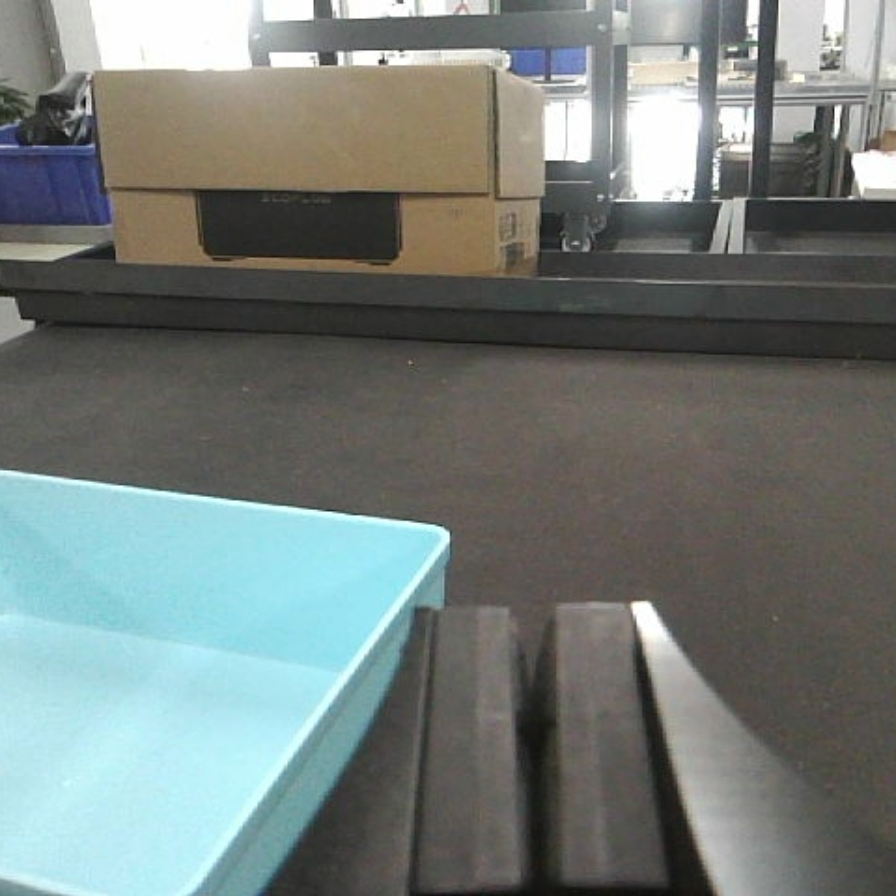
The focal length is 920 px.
distance from the blue bin @ x=163, y=667 to the cardboard box @ x=383, y=168 is roughly 65.5 cm
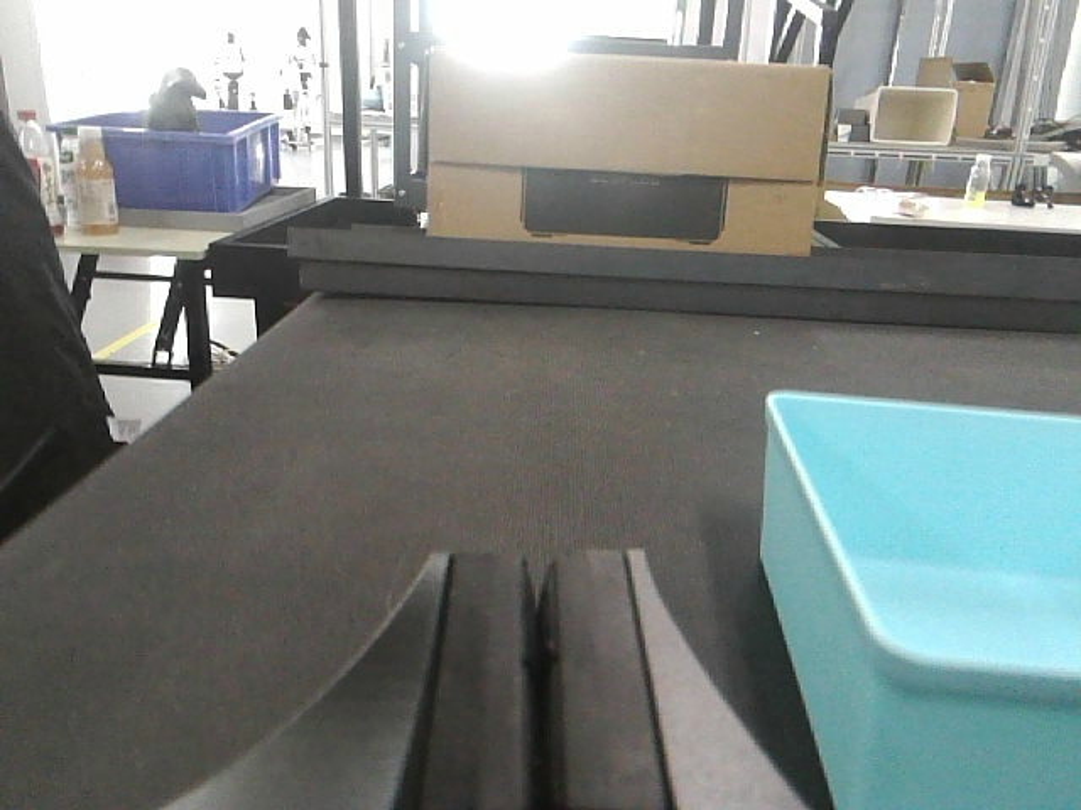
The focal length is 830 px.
distance from the blue bin @ x=921, y=523 to the cardboard box @ x=595, y=151 is roughly 63.7 cm
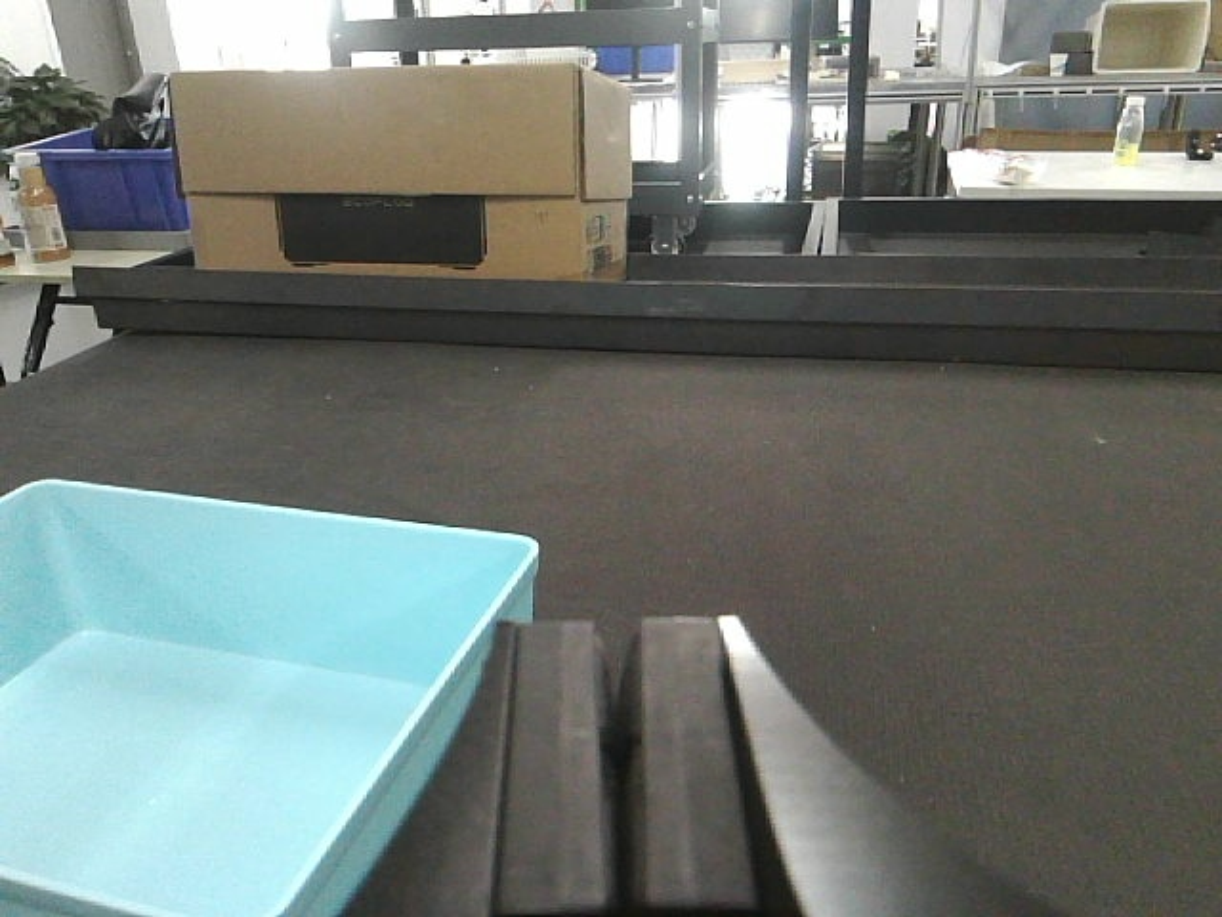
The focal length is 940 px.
distance from the cardboard box @ x=371, y=170 to the blue bin @ x=239, y=682 is roughly 67.5 cm
